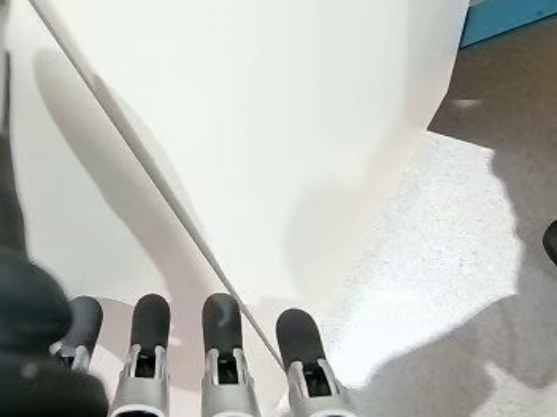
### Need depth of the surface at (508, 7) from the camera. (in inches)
That's 22 inches.

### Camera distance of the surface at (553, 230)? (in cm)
Approximately 65 centimetres.

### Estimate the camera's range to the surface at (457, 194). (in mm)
Looks like 671 millimetres.

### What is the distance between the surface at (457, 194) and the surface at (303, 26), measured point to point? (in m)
Best guess: 0.49 metres.

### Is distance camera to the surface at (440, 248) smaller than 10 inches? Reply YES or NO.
NO

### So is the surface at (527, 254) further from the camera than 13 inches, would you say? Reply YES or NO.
YES

